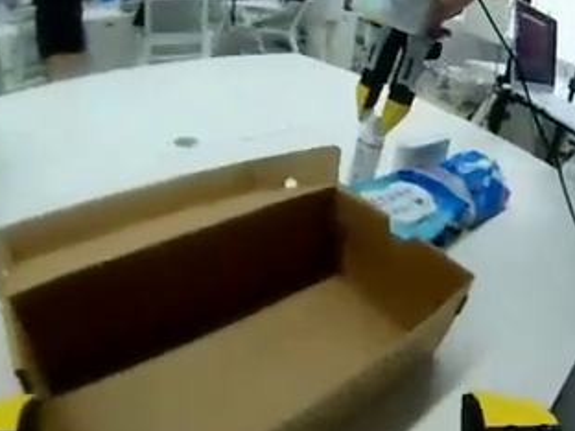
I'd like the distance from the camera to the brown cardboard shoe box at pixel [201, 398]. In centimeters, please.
Depth: 25.3 centimeters.

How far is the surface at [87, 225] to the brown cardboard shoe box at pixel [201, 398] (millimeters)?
It comes to 219 millimeters.

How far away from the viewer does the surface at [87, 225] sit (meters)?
Maybe 0.363 meters.

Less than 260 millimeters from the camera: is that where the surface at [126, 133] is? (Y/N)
N

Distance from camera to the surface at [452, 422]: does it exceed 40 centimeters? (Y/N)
N

